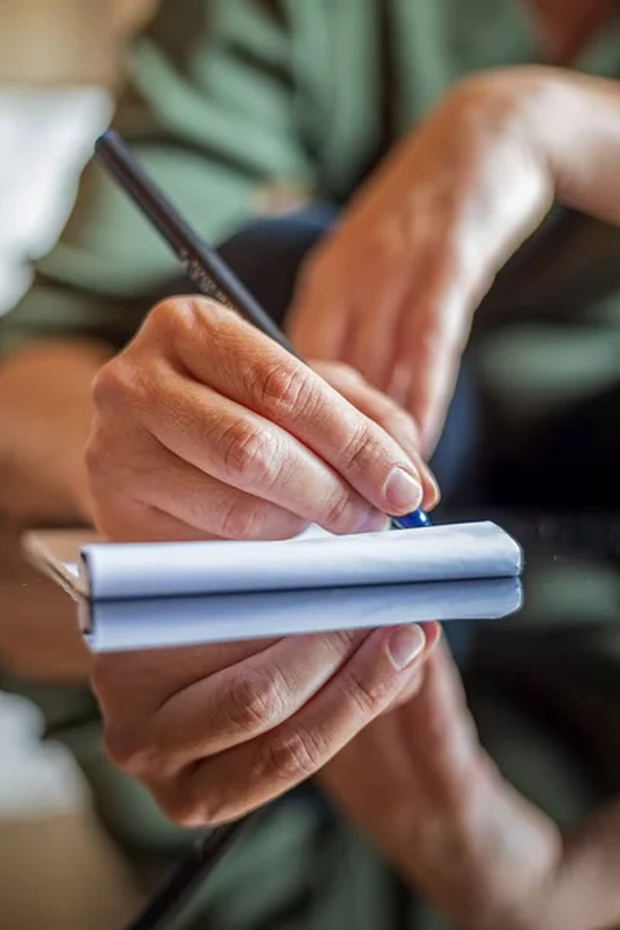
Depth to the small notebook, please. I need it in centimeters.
44.3 centimeters.

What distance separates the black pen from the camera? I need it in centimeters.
52.3 centimeters.

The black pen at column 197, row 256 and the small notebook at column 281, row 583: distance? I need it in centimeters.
12.2 centimeters.

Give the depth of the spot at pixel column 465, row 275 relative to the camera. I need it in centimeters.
59.8 centimeters.

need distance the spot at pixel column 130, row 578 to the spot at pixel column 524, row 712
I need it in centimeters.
9.6 centimeters.

